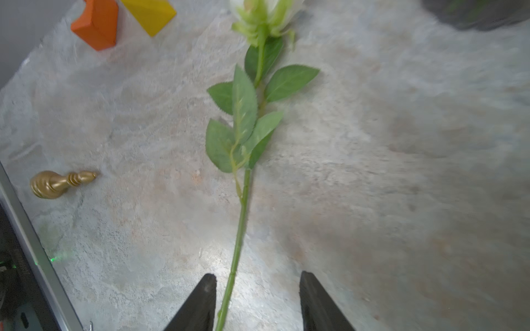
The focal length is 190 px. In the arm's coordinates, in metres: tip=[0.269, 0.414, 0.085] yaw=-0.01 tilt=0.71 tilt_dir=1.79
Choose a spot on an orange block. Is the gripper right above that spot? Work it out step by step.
Orange block: at (94, 25)
Spot straight below the gripper: (276, 251)
Error right in the picture ≈ -0.222 m
Error up in the picture ≈ 0.247 m
Picture right, in the arm's axes = (cos(yaw), sin(yaw)) = (cos(-0.01), sin(-0.01)) = (1.000, -0.010)
Picture up, in the arm's axes = (-sin(yaw), cos(yaw)) = (0.010, 1.000)
Move = error right × picture right + error up × picture up = -0.222 × (1.000, -0.010) + 0.247 × (0.010, 1.000) = (-0.220, 0.249) m
New position = tip + move = (0.269, 0.414) + (-0.220, 0.249) = (0.049, 0.663) m
Distance to move = √((-0.220)² + 0.249²) = 0.332 m
Lined up (within 0.02 m)? 0.332 ≥ 0.02, so no
